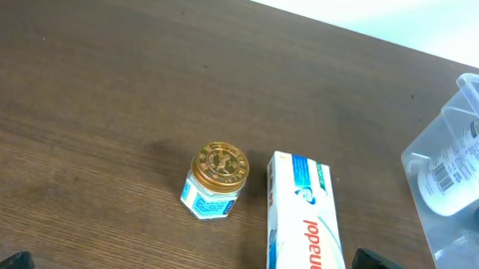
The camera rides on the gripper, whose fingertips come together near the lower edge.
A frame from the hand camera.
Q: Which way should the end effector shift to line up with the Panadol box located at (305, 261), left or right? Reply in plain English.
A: The lateral correction needed for the Panadol box located at (305, 261) is to the right.
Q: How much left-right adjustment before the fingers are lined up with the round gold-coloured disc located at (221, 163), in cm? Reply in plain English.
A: The side offset from the fingertips to the round gold-coloured disc located at (221, 163) works out to 1.7 centimetres to the right.
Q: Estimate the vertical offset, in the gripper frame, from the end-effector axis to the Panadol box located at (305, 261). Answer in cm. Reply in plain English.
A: The TCP, moving up or down in the end effector's frame to center on the Panadol box located at (305, 261), needs to go 8.8 centimetres down.
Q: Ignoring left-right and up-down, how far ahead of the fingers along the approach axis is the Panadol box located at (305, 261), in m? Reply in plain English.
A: Ignoring sideways offset, the Panadol box located at (305, 261) is ahead of the fingertips along the approach axis by 0.092 metres.
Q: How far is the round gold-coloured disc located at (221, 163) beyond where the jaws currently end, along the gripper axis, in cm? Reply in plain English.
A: Measured along the approach axis, the fingertips are short of the round gold-coloured disc located at (221, 163) by 12.7 centimetres.
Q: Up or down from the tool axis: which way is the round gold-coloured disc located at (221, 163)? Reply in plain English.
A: For pointing at the round gold-coloured disc located at (221, 163), the required vertical shift in the gripper's own frame is down.
